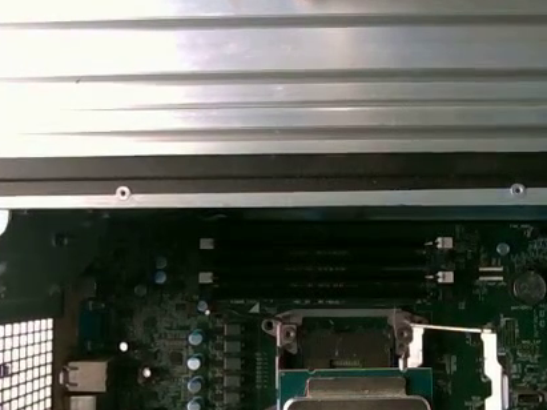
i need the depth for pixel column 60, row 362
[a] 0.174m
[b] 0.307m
b
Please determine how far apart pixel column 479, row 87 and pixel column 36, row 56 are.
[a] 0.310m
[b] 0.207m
a
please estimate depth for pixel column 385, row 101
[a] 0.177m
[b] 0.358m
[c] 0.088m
b
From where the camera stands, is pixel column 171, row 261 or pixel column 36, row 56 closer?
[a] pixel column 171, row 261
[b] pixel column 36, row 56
a
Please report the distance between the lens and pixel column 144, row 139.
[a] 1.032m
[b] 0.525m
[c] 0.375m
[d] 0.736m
c
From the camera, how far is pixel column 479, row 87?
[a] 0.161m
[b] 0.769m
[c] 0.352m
c
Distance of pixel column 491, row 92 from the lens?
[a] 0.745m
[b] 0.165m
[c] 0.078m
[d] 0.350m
d
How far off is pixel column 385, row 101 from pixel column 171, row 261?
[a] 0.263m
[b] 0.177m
b
